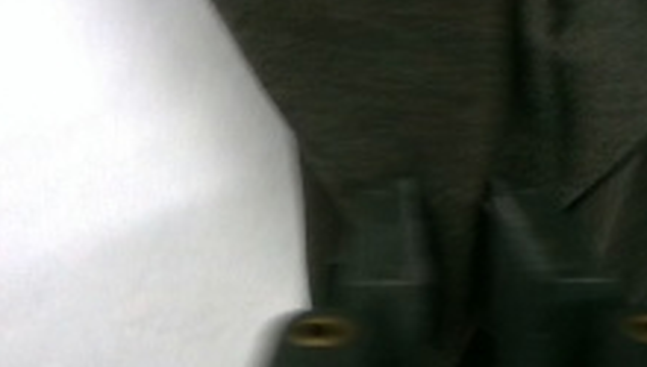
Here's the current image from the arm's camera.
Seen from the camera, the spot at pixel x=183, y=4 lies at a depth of 0.146 metres.
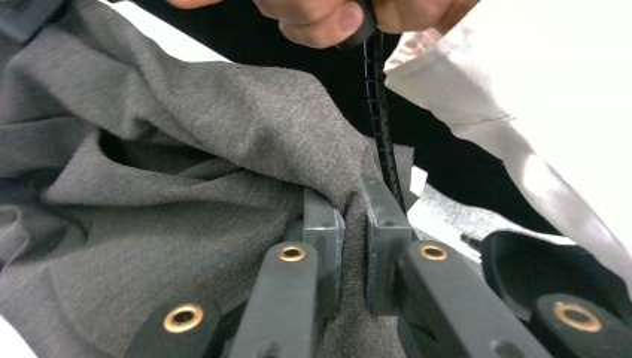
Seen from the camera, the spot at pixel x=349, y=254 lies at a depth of 0.093 metres.
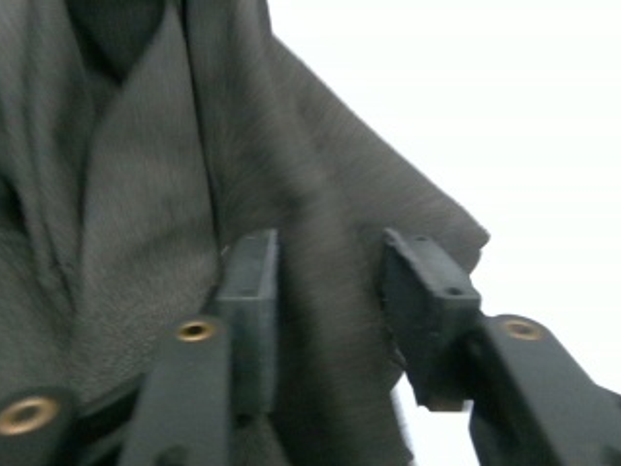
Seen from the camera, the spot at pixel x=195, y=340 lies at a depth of 0.065 metres.
